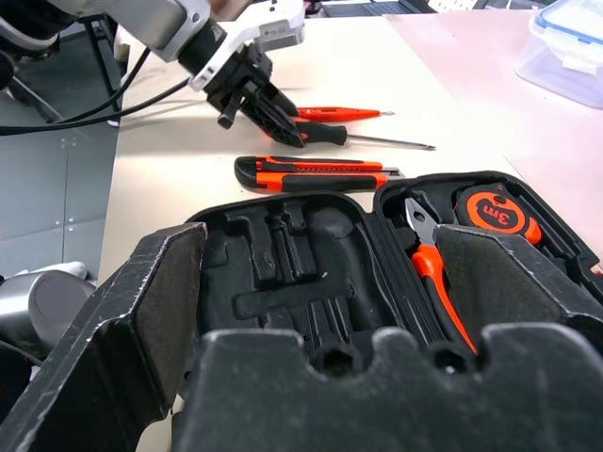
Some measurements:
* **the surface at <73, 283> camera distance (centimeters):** 39.9
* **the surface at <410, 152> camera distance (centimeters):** 37.0
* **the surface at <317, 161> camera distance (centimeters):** 34.0
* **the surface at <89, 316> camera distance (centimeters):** 5.8
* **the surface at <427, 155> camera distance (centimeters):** 36.7
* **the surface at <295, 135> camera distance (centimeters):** 35.7
